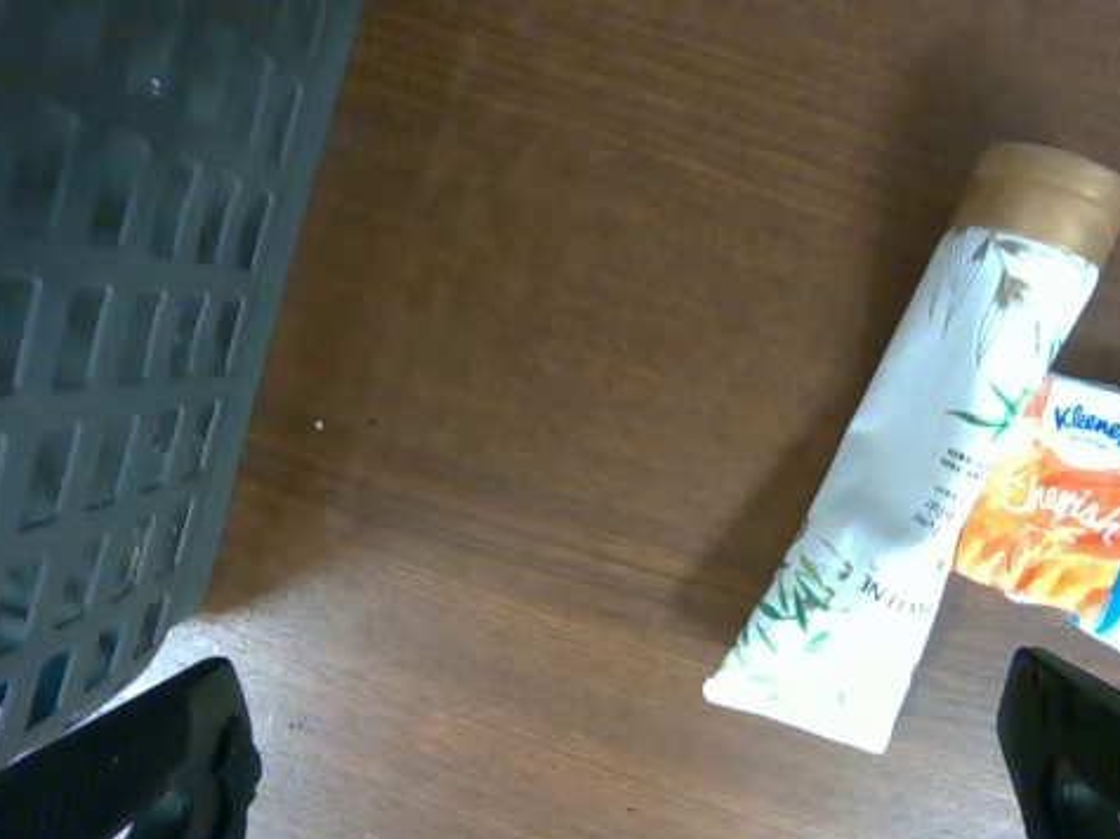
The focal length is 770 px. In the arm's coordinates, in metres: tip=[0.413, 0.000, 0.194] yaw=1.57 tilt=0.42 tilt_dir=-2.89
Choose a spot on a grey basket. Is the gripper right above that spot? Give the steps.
Grey basket: at (100, 128)
Spot straight below the gripper: (683, 487)
Error right in the image ≈ -0.128 m
Error up in the image ≈ 0.097 m
Image right, in the arm's axes = (cos(yaw), sin(yaw)) = (cos(1.57), sin(1.57)) = (0.001, 1.000)
Image up, in the arm's axes = (-sin(yaw), cos(yaw)) = (-1.000, 0.001)
Move = error right · image right + error up · image up = -0.128 · (0.001, 1.000) + 0.097 · (-1.000, 0.001) = (-0.097, -0.128) m
Goal = tip + move = (0.413, 0.000) + (-0.097, -0.128) = (0.316, -0.128) m
Length of the move = √((-0.097)² + (-0.128)²) = 0.161 m
Lined up (within 0.02 m)? 0.161 ≥ 0.02, so no
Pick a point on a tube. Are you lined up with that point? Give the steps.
Tube: at (824, 656)
Spot straight below the gripper: (683, 487)
Error right in the image ≈ 0.050 m
Error up in the image ≈ -0.053 m
Image right, in the arm's axes = (cos(yaw), sin(yaw)) = (cos(1.57), sin(1.57)) = (0.001, 1.000)
Image up, in the arm's axes = (-sin(yaw), cos(yaw)) = (-1.000, 0.001)
Move = error right · image right + error up · image up = 0.050 · (0.001, 1.000) + (-0.053) · (-1.000, 0.001) = (0.053, 0.050) m
Goal = tip + move = (0.413, 0.000) + (0.053, 0.050) = (0.466, 0.050) m
Length of the move = √(0.053² + 0.050²) = 0.073 m
Lined up (within 0.02 m)? 0.073 ≥ 0.02, so no
